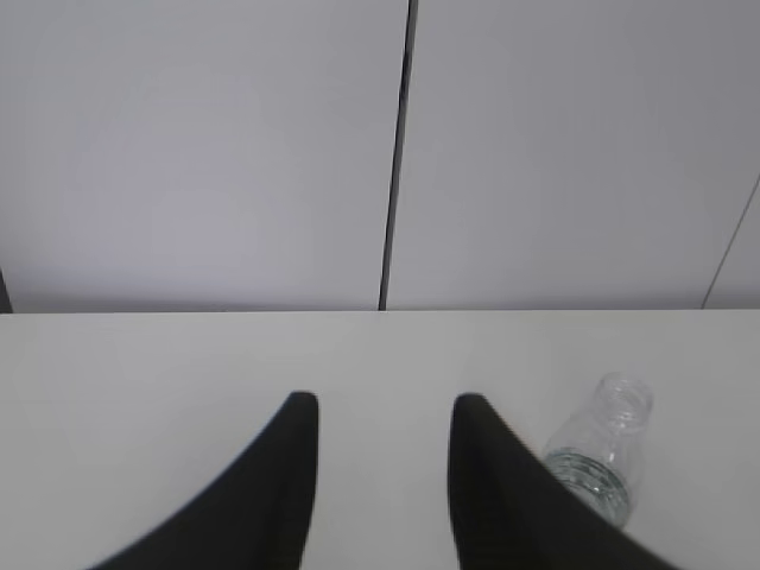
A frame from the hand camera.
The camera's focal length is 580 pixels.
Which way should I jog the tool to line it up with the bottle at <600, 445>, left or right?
right

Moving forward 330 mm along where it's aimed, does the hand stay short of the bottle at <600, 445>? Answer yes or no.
no

